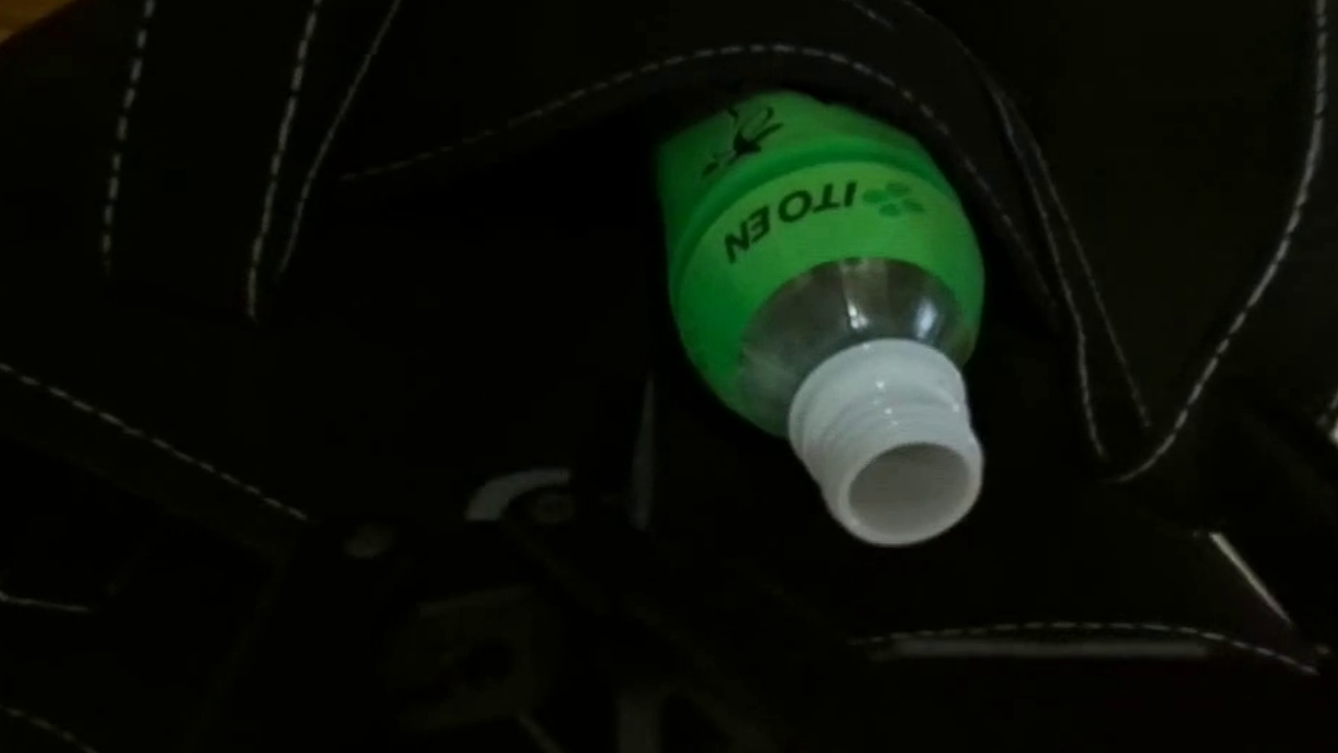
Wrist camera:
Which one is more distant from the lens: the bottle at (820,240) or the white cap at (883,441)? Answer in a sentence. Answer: In this photo, of the bottle at (820,240) and the white cap at (883,441), the more distant one is the bottle.
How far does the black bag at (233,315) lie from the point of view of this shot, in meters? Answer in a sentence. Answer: The distance between the lens and the black bag at (233,315) is 0.194 meters.
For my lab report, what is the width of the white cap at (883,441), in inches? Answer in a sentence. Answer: To fit around the white cap at (883,441), the fingers should spread 1.1 inches.
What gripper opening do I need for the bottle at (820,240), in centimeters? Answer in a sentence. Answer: The bottle at (820,240) is roughly 5.8 centimeters across.
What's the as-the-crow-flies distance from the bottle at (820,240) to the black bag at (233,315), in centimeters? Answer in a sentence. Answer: The estimated distance from the black bag at (233,315) to the bottle at (820,240) is 10.9 centimeters.
